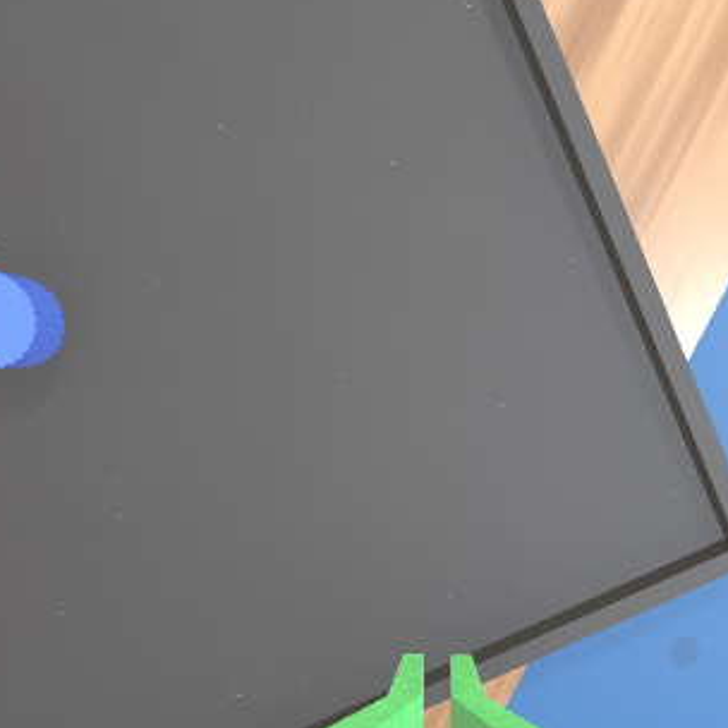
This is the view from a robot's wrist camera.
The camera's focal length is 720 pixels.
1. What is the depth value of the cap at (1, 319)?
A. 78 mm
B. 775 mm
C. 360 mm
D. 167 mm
D. 167 mm
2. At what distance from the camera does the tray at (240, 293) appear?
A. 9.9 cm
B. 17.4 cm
B. 17.4 cm
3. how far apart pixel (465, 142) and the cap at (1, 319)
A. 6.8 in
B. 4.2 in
B. 4.2 in
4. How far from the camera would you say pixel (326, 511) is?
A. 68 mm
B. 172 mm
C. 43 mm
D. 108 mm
B. 172 mm
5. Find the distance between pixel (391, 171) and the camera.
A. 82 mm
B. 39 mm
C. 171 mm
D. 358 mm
C. 171 mm
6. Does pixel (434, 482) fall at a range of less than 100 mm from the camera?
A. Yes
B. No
B. No
